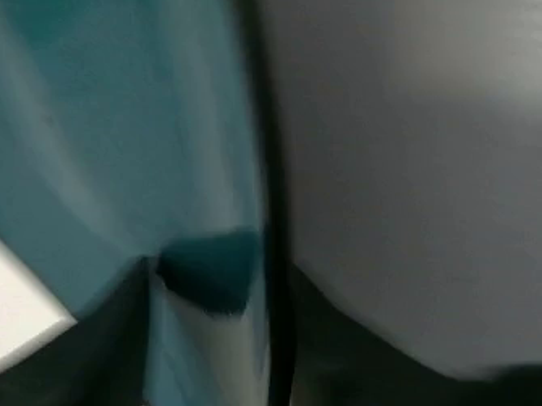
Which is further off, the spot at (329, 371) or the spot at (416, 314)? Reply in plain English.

The spot at (416, 314).

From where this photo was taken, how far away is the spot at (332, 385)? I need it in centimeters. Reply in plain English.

The spot at (332, 385) sits about 7.6 cm away.

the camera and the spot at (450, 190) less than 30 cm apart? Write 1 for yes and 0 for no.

1

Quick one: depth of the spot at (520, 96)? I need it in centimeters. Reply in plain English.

Maybe 11.7 cm.

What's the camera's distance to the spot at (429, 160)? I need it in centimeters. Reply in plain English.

The camera is 13.0 cm from the spot at (429, 160).

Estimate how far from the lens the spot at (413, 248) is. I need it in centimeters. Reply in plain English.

Estimated at 13.7 cm.

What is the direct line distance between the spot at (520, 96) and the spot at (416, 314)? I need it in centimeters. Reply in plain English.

Around 5.1 cm, point to point.

